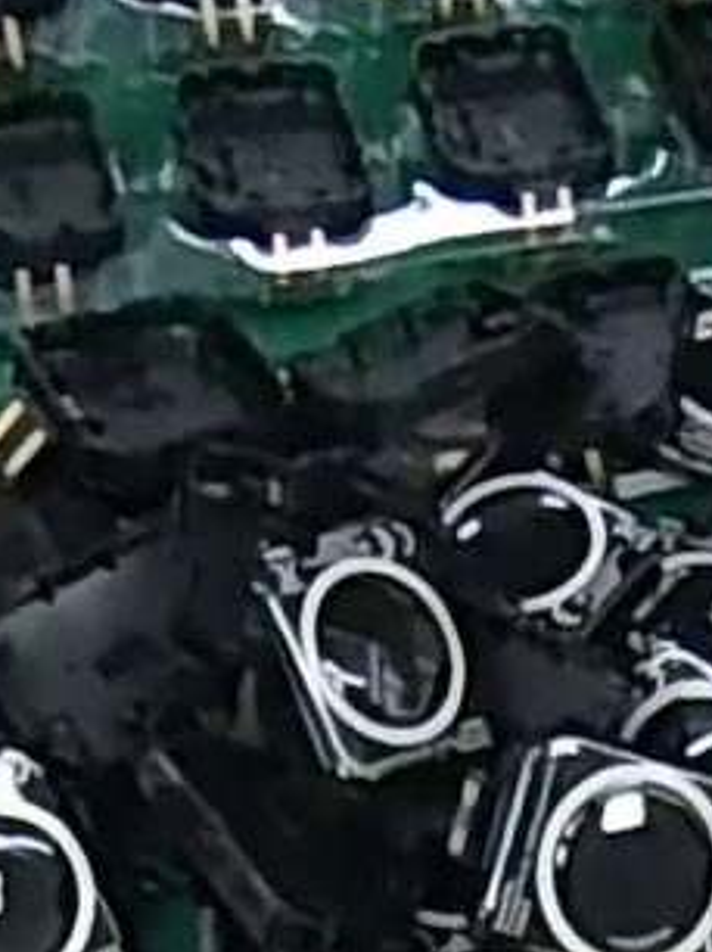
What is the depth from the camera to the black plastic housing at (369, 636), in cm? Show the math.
Edge pixels: (330, 530), (415, 766)
Real size across the view ~ 3.6 cm
Apparent size = sqrt((415 - 330)**2 + (766 - 530)**2) = 251 px
Focal length ~ 2060 px
Depth = focal length * real size / apparent size = 2060 * 3.6 / 251 = 29.5 cm
